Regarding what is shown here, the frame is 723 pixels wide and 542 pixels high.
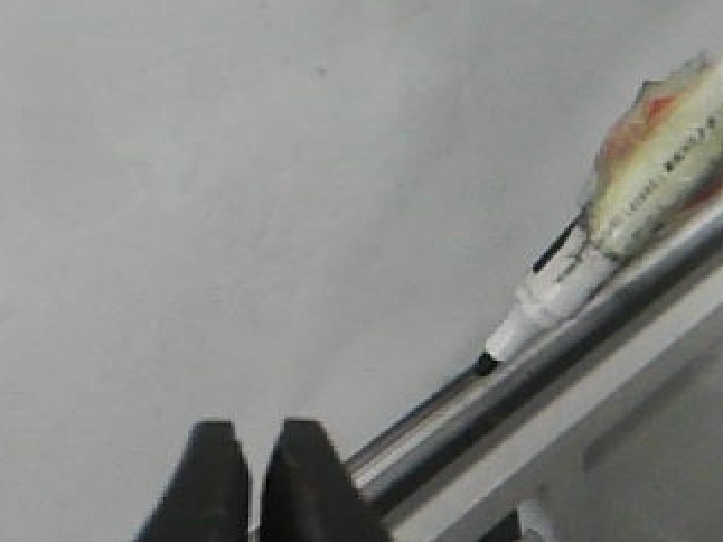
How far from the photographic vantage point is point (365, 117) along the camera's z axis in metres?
0.301

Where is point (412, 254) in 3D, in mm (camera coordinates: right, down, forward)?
(15, -5, 336)

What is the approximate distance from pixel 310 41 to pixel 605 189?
8.4 centimetres

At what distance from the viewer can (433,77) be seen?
31.3cm

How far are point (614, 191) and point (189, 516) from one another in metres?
0.170

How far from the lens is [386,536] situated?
91mm

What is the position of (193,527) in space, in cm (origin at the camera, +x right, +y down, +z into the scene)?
(-1.3, 2.0, 8.9)

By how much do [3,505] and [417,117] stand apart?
0.152m

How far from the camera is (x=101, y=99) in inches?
9.57

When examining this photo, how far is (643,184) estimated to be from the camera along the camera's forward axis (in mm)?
240

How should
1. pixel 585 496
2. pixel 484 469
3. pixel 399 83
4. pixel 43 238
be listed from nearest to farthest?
pixel 43 238 → pixel 399 83 → pixel 484 469 → pixel 585 496

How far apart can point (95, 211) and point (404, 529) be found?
0.193m

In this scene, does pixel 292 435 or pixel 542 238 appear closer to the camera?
pixel 292 435

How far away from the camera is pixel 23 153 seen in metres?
0.235

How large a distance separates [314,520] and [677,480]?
0.475 meters

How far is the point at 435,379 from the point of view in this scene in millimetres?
370

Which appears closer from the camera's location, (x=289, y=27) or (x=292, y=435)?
(x=292, y=435)

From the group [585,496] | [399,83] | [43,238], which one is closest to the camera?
[43,238]

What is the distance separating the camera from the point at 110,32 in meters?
0.238

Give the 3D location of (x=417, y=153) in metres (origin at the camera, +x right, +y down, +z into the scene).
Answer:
(0.016, -0.034, 0.321)

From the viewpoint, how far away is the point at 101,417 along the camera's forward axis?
0.278 metres

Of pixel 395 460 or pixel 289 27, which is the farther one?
pixel 395 460

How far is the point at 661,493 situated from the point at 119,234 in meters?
0.350
